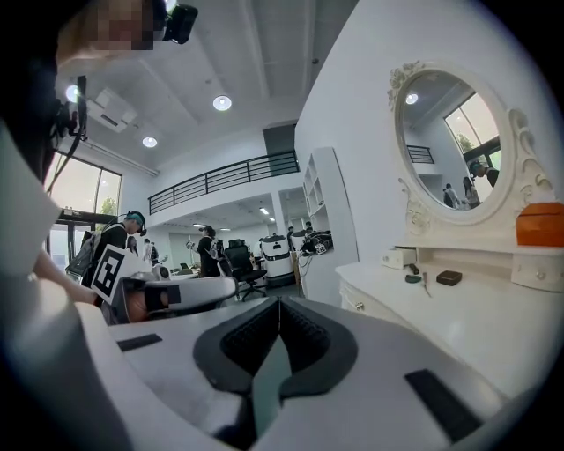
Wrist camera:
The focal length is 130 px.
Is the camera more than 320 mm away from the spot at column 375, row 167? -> yes
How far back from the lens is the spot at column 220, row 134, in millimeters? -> 3888
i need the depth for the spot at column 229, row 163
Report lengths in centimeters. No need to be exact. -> 386
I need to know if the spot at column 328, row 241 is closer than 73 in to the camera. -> yes
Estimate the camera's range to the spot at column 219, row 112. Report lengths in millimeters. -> 3292
